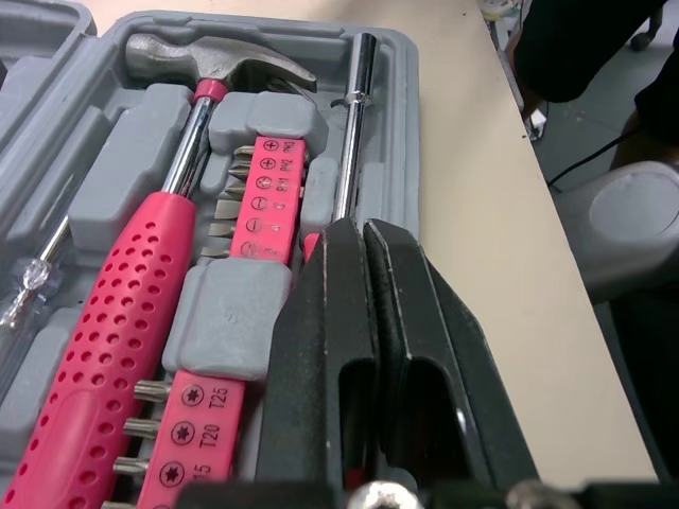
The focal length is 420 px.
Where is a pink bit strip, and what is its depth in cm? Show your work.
Pixel: (261, 207)
Edges: (244, 194), (299, 204)
Apparent span = √((299 − 244)² + (204 − 194)²) = 56 px
Actual span ≈ 1.6 cm
Distance from the camera = focal length × actual span ÷ apparent span = 420 × 1.6 ÷ 56 = 12.0 cm
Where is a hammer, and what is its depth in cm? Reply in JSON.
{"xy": [211, 55], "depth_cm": 15.6}
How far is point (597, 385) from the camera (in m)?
0.103
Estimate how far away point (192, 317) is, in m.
0.097
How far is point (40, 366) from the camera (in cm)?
9.8
